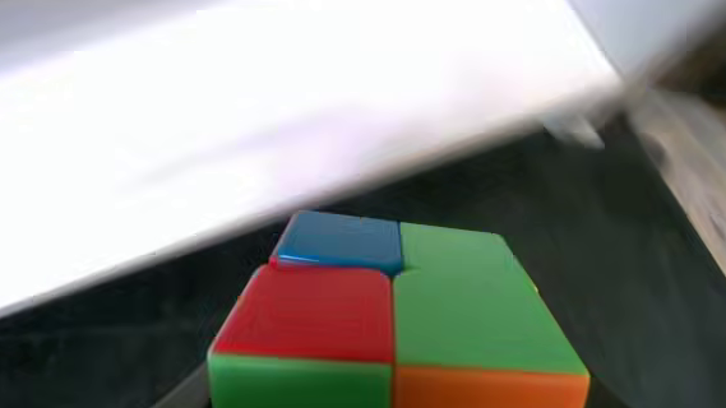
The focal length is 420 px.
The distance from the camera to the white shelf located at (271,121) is 268 millimeters.
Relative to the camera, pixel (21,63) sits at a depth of 273 millimeters.
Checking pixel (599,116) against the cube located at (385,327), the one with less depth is the cube located at (385,327).
